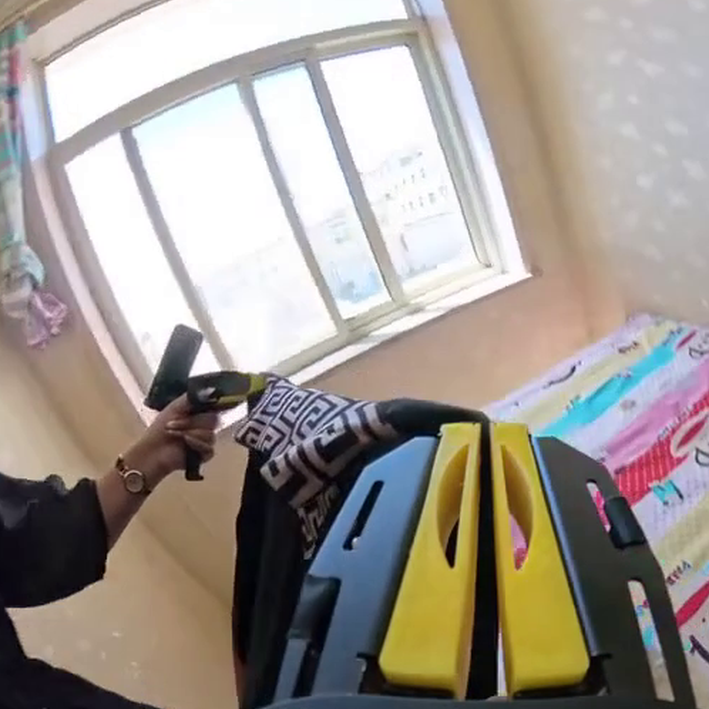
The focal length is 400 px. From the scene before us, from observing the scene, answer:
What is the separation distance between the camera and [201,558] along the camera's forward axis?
2100 millimetres

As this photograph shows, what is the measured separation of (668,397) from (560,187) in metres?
1.48

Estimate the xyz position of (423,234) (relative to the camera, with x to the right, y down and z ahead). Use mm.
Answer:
(384, -731, 2377)

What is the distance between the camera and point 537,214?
2.13 meters

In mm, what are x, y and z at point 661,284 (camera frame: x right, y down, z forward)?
(1502, -436, 1621)

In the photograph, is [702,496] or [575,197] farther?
[575,197]

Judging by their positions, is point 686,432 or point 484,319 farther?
point 484,319

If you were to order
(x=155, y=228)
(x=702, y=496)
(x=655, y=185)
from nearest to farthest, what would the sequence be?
(x=702, y=496), (x=655, y=185), (x=155, y=228)

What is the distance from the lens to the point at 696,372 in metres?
1.19

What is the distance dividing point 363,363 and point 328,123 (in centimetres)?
133.9

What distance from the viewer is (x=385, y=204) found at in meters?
2.28

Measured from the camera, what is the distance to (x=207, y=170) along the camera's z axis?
6.564ft

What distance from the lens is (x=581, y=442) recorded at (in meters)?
1.20

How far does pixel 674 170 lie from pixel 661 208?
0.687 feet

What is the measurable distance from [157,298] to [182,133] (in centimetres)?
85.8

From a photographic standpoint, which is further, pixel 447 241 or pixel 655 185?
pixel 447 241

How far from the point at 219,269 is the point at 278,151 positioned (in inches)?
26.96

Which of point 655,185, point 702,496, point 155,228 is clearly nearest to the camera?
point 702,496

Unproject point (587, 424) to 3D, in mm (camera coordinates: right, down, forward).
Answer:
(845, 241, 1272)

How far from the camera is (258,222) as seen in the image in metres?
2.12

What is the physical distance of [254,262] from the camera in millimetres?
2156

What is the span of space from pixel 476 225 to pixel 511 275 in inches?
16.20

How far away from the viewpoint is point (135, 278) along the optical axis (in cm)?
202.2
